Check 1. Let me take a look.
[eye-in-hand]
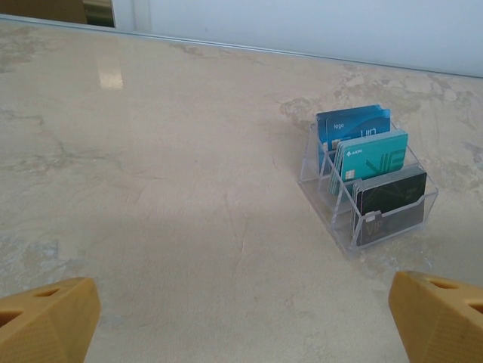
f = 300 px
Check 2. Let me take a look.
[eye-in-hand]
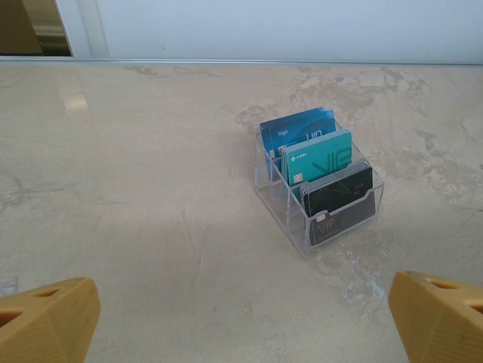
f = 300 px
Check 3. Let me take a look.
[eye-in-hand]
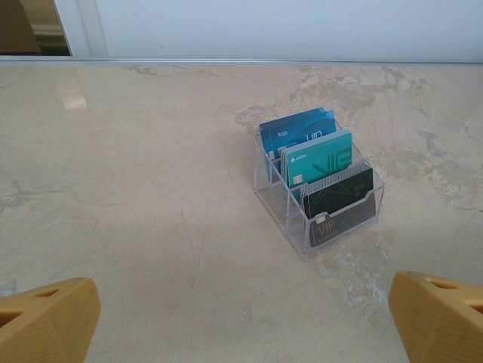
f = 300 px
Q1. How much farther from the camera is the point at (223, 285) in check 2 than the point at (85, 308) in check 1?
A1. 17.3 centimetres.

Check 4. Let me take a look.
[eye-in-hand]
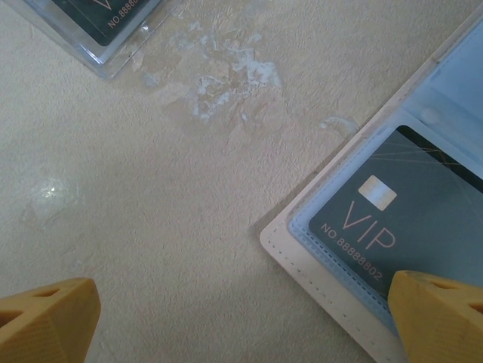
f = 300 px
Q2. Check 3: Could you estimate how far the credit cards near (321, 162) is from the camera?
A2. Approx. 30.0 centimetres.

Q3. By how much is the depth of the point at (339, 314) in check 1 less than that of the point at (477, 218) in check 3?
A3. 10.1 centimetres.

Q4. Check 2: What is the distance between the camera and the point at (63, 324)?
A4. Approx. 7.8 centimetres.

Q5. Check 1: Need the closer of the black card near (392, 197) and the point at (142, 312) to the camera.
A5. The point at (142, 312).

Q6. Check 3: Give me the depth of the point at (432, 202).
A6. Approx. 35.1 centimetres.

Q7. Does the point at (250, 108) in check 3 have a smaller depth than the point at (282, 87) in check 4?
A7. No.

